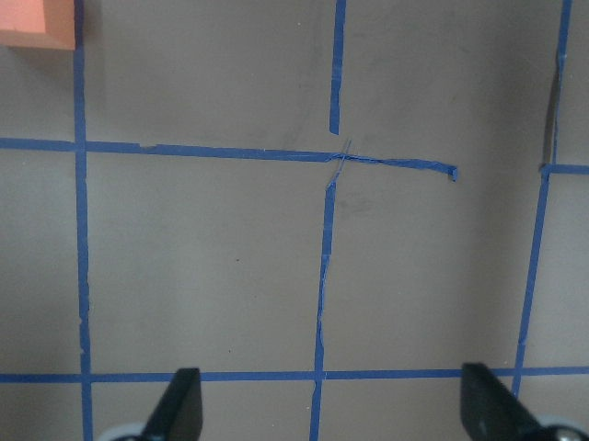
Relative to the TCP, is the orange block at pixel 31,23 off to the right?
No.

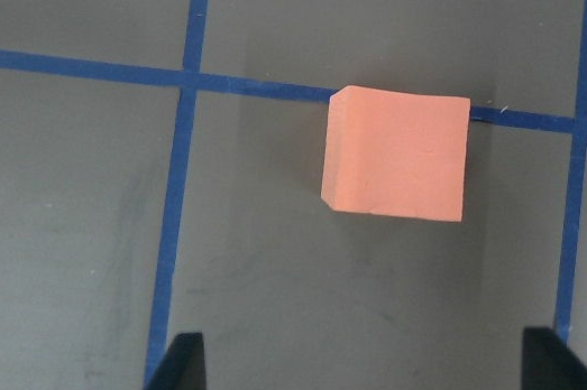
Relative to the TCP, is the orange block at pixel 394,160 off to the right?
Yes.

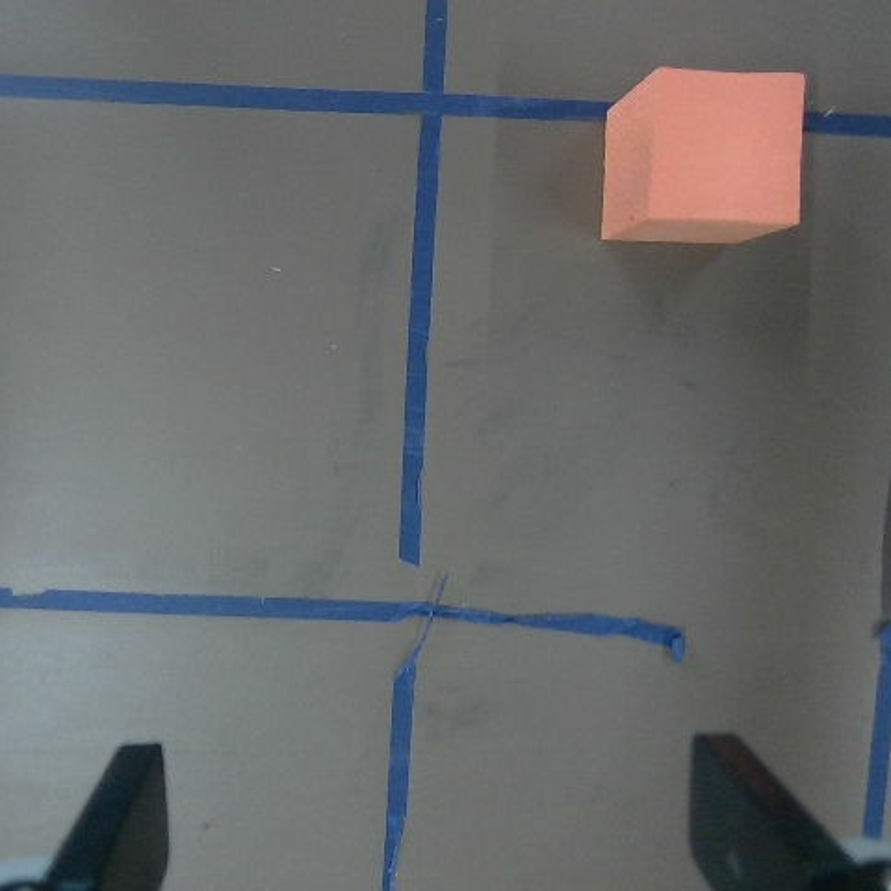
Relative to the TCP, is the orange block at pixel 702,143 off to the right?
Yes.

